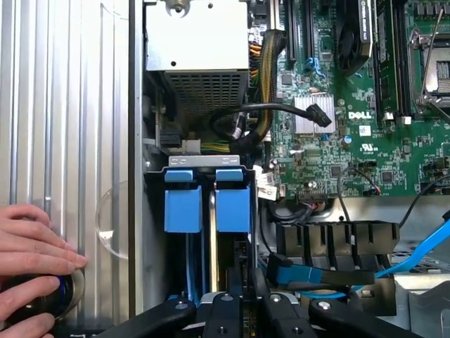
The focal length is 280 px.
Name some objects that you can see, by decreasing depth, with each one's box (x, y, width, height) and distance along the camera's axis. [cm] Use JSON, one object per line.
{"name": "clear plastic disc", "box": [96, 181, 33, 79], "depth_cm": 32.9}
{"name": "black power cable", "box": [259, 200, 15, 54], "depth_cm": 31.7}
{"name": "green motherboard", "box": [271, 0, 179, 199], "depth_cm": 31.2}
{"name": "silver heat sink", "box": [293, 94, 43, 40], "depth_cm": 30.6}
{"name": "black power cable", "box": [268, 201, 46, 23], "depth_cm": 29.6}
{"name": "black cooling fan", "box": [338, 0, 35, 76], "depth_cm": 25.9}
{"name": "black power cable", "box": [210, 103, 121, 39], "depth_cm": 24.5}
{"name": "silver heat sink", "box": [146, 0, 103, 115], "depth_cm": 16.7}

